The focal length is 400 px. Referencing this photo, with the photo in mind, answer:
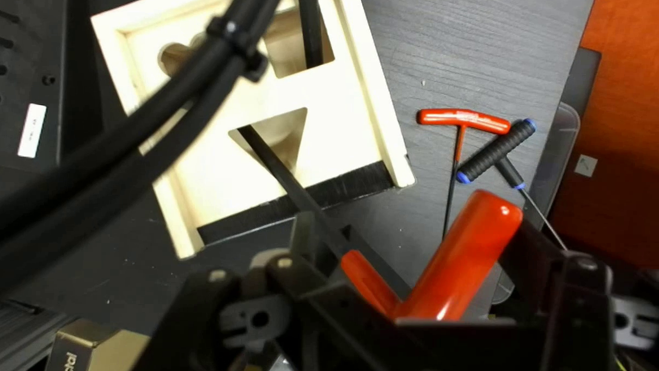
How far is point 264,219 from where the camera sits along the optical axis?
23.0cm

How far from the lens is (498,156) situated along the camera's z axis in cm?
34.4

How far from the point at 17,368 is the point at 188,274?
21.7cm

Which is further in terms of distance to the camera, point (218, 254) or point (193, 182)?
point (218, 254)

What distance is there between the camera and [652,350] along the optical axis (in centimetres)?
11.3

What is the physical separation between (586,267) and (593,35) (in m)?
1.211

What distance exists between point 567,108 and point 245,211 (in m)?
0.838

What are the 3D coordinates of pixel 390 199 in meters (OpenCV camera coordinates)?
(0.054, 0.012, 0.358)

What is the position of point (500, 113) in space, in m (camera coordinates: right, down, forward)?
(0.150, -0.064, 0.352)

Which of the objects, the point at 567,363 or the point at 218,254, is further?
the point at 218,254

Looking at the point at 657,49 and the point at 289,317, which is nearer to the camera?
the point at 289,317

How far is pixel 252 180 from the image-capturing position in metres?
0.226

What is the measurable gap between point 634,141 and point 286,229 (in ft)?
3.767

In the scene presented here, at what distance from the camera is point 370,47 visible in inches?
8.33

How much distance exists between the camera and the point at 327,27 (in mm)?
217

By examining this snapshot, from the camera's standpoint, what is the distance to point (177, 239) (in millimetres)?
222

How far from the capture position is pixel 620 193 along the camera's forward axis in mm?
1113
